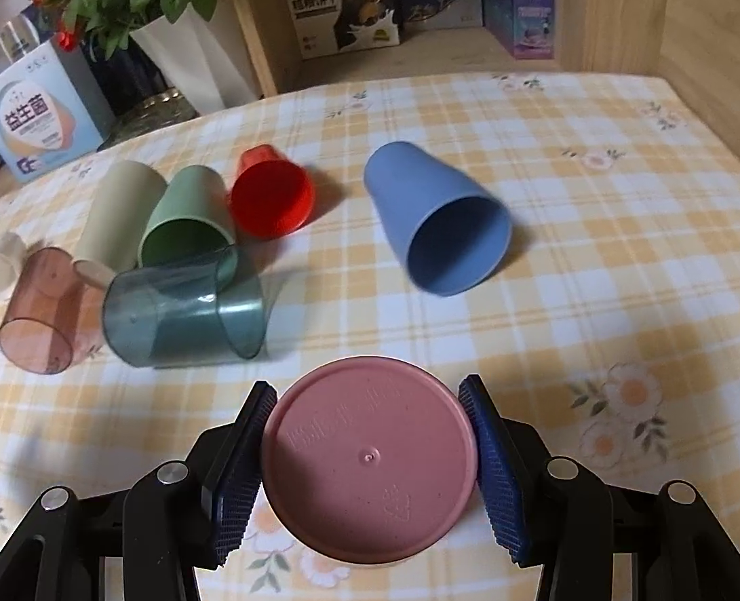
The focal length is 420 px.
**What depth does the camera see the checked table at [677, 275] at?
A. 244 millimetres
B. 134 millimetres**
A. 244 millimetres

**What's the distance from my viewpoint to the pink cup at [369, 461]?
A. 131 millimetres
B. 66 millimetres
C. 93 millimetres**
C. 93 millimetres

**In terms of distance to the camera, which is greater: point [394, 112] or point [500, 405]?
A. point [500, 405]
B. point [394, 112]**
B. point [394, 112]

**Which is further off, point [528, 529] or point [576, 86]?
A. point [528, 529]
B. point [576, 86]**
B. point [576, 86]

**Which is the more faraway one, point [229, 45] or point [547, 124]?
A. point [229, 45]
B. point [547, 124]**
A. point [229, 45]

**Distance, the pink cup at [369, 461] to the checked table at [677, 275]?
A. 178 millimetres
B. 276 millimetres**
B. 276 millimetres

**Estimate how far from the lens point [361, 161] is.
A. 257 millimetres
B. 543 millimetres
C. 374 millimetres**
C. 374 millimetres

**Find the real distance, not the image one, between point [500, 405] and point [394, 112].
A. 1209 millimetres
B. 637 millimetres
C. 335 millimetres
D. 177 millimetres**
C. 335 millimetres

